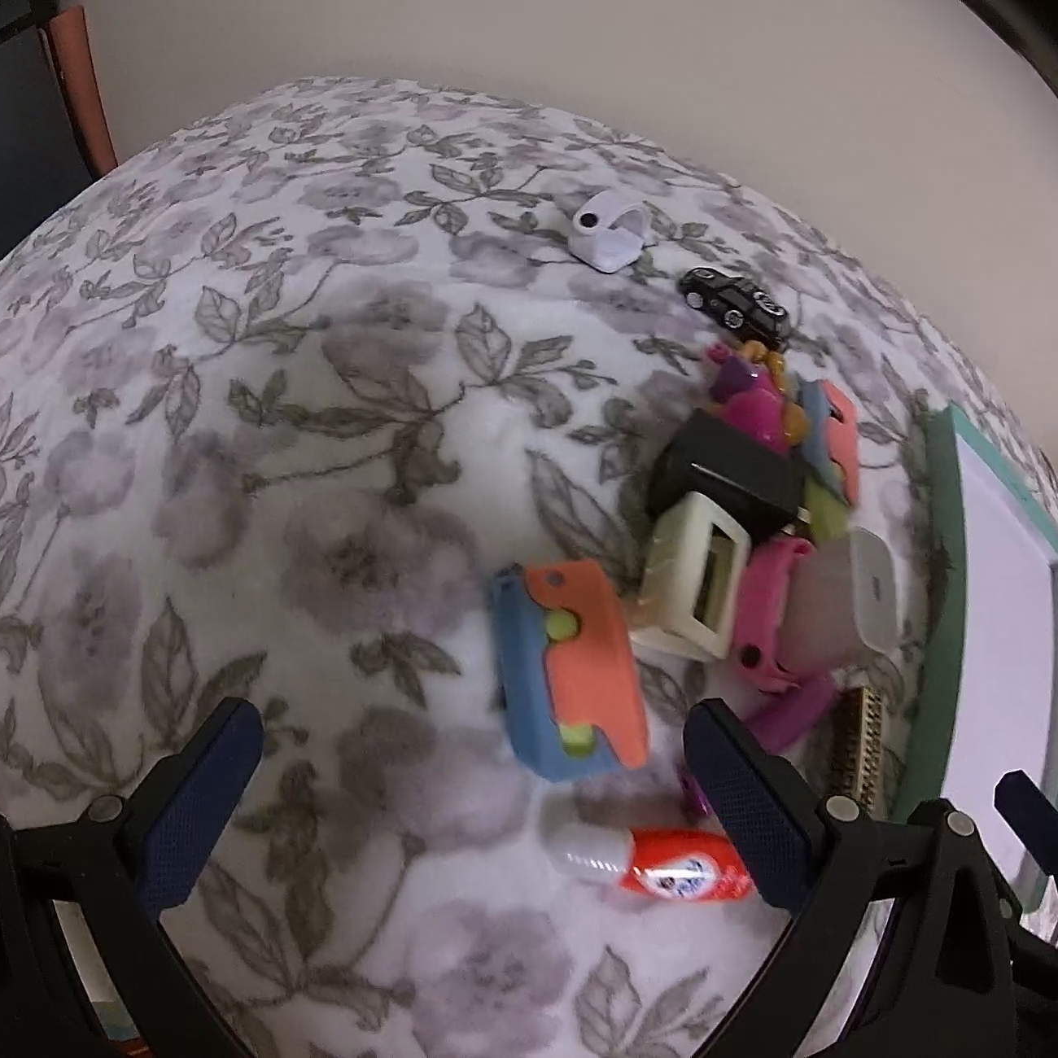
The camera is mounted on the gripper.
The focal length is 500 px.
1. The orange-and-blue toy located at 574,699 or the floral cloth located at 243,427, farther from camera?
The floral cloth
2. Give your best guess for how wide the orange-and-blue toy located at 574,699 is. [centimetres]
4.2 centimetres
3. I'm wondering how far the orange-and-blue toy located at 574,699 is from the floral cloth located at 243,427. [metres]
0.171 metres
